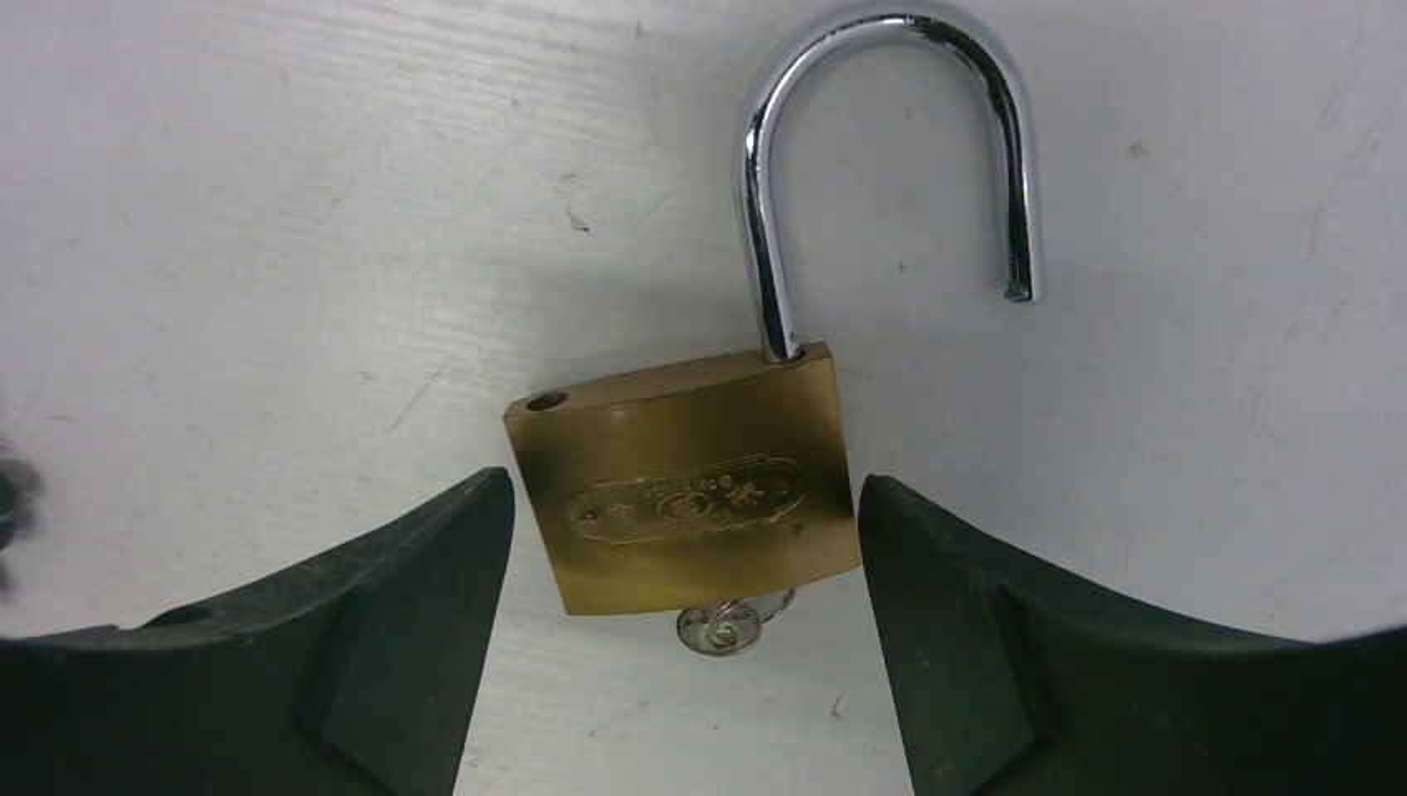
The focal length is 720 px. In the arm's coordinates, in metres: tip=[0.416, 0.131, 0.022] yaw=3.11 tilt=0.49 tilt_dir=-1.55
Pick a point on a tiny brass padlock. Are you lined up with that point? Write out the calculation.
Tiny brass padlock: pixel (681, 456)
Where the gripper would land: (683, 484)
Gap right in the image ≈ 0.000 m
Gap up in the image ≈ 0.009 m
Image right, in the arm's axes = (cos(yaw), sin(yaw)) = (cos(3.11), sin(3.11)) = (-1.000, 0.032)
Image up, in the arm's axes = (-sin(yaw), cos(yaw)) = (-0.032, -1.000)
Move = gap right * image right + gap up * image up = 0.000 * (-1.000, 0.032) + 0.009 * (-0.032, -1.000) = (0.000, -0.009) m
New position = tip + move = (0.416, 0.131) + (0.000, -0.009) = (0.416, 0.122) m
Distance to move = sqrt(0.000^2 + (-0.009)^2) = 0.009 m
Lined up (within 0.02 m)? 0.009 < 0.02, so yes
